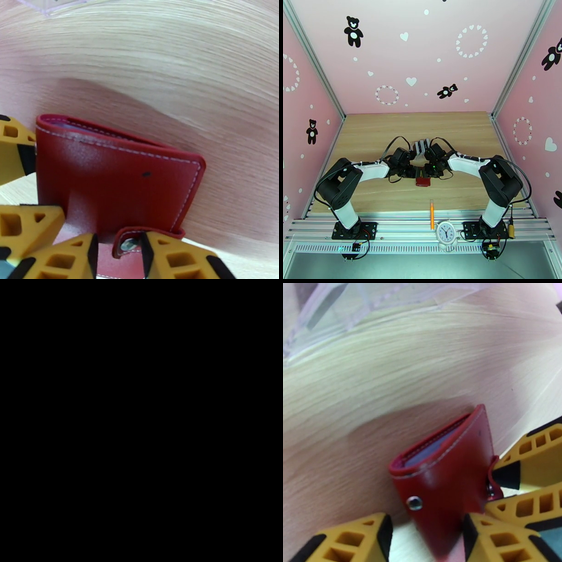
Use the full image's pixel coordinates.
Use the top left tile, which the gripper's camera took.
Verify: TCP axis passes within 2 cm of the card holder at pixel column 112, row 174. no
